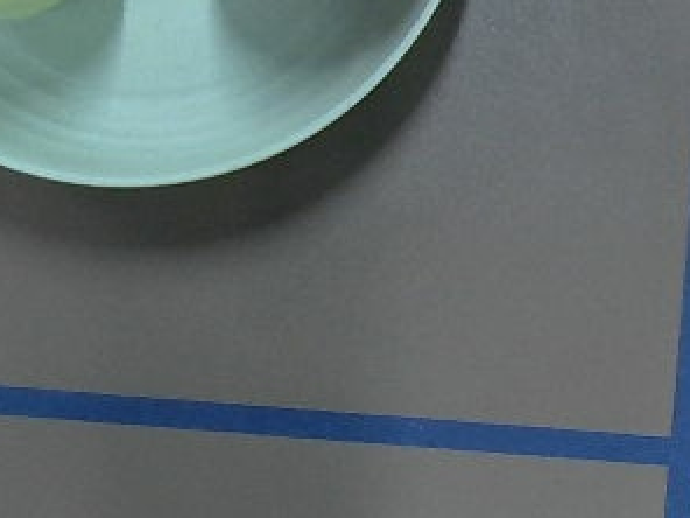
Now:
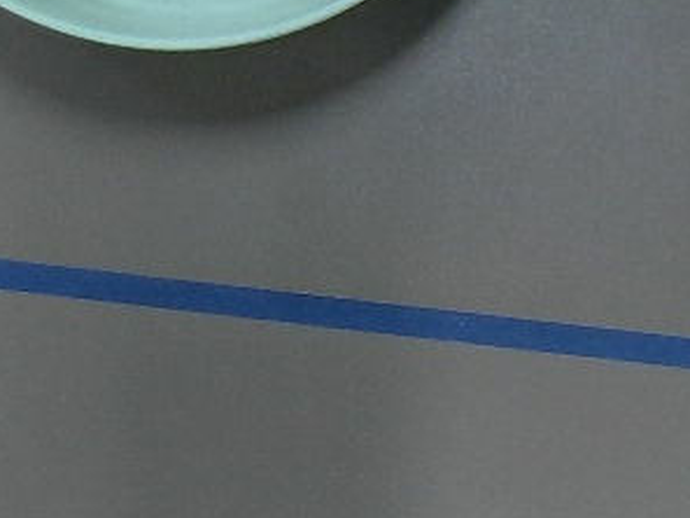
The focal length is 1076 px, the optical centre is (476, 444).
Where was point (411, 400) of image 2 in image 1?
[374, 503]
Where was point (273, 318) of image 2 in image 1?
[240, 430]
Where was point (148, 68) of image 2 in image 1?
[111, 197]
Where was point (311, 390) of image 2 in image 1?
[278, 498]
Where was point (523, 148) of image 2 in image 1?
[472, 261]
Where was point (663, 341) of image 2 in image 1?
[612, 439]
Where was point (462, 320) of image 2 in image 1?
[421, 426]
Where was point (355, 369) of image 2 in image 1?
[320, 476]
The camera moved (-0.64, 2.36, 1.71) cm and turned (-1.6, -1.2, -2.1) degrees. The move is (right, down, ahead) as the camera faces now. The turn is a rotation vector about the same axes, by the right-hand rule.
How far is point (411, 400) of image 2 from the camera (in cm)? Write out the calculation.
In image 1: (374, 503)
Lens distortion: small
Without the rotation = (374, 503) rotated by (1.6, 1.2, 2.1) degrees = (395, 469)
Shift in y = 469 − 400 = 69 px
Pixels from centre = 469 − 444 = 25 px
Depth = (focal length × move down − pixels from centre × move ahead) ÷ shift = (1076 × 2.36 − 25 × 1.71) ÷ 69 = (2539.36 − 42.75) ÷ 69 = 2496.61 ÷ 69 = 36.2 cm
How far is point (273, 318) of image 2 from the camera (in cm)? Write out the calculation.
In image 1: (240, 430)
Lens distortion: small
Without the rotation = (240, 430) rotated by (1.6, 1.2, 2.1) degrees = (265, 392)
Shift in y = 392 − 318 = 74 px
Pixels from centre = 392 − 444 = -52 px
Depth = (focal length × move down − pixels from centre × move ahead) ÷ shift = (1076 × 2.36 − (-52) × 1.71) ÷ 74 = (2539.36 − (-88.92)) ÷ 74 = 2628.28 ÷ 74 = 35.5 cm
